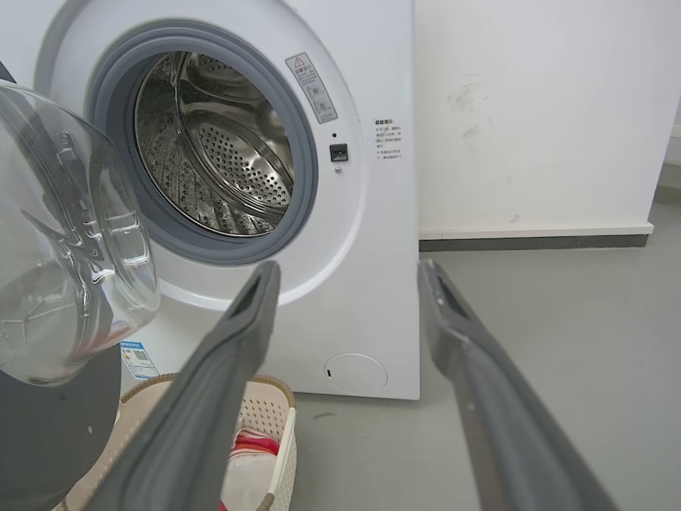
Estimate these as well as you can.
Depth of the white wall at (550,107) from the viewer? In millimetres, please. Leave out the unit.
886
How far away does pixel (342,206) sit from the point where this was shot? In millimetres, please. Leave out the unit.
487
Looking at this photo, what's the depth of pixel (471,106)? In millimetres, please. Leave out the unit.
917
